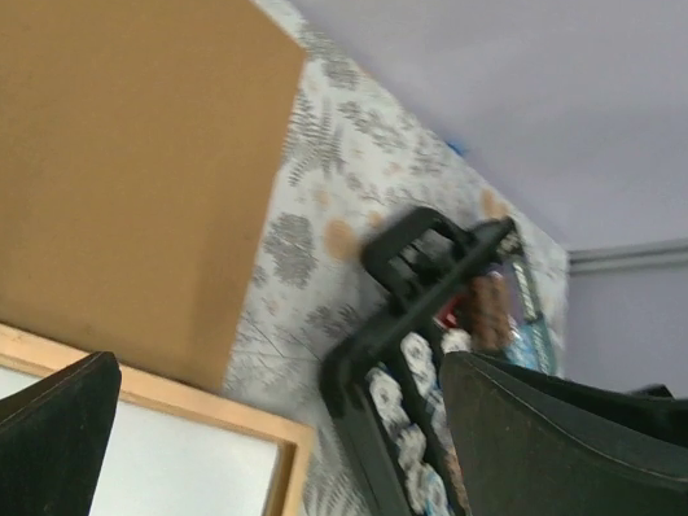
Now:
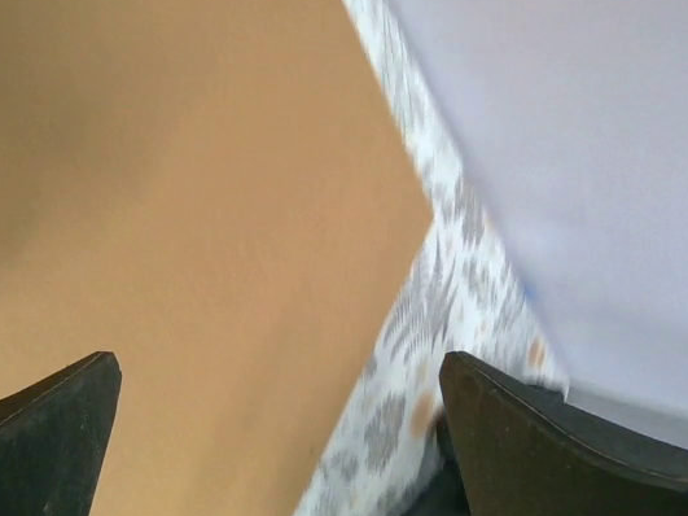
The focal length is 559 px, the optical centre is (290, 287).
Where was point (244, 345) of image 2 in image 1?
[82, 138]
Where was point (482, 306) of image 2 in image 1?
[385, 146]
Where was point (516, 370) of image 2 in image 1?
[464, 215]
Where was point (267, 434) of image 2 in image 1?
[136, 220]
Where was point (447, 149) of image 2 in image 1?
[275, 1]
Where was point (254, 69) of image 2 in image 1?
out of view
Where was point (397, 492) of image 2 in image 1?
[332, 311]
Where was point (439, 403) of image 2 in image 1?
[361, 234]
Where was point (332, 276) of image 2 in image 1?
[166, 94]
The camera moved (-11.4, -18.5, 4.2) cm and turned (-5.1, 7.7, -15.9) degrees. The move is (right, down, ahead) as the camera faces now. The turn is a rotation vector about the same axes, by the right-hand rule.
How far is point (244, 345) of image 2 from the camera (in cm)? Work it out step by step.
Same point in image 1: (82, 138)
Lens distortion: small
Without the rotation = (82, 138) rotated by (5.1, -7.7, 15.9) degrees = (46, 6)
Parallax in y = 6 - 345 = -339 px
Pixels from centre = 6 - 287 = -281 px
Depth = (focal length * move down - pixels from centre * move ahead) / parallax = (559 * (-18.5) - (-281) * 4.2) / (-339) = (-10341.5 - (-1180.2)) / (-339) = -9161.3 / (-339) = 27.0 cm
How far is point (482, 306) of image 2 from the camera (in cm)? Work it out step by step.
Same point in image 1: (385, 146)
Lens distortion: small
Without the rotation = (385, 146) rotated by (5.1, -7.7, 15.9) degrees = (353, 117)
Parallax in y = 117 - 306 = -189 px
Pixels from centre = 117 - 287 = -170 px
Depth = (focal length * move down - pixels from centre * move ahead) / parallax = (559 * (-18.5) - (-170) * 4.2) / (-189) = (-10341.5 - (-714)) / (-189) = -9627.5 / (-189) = 50.9 cm
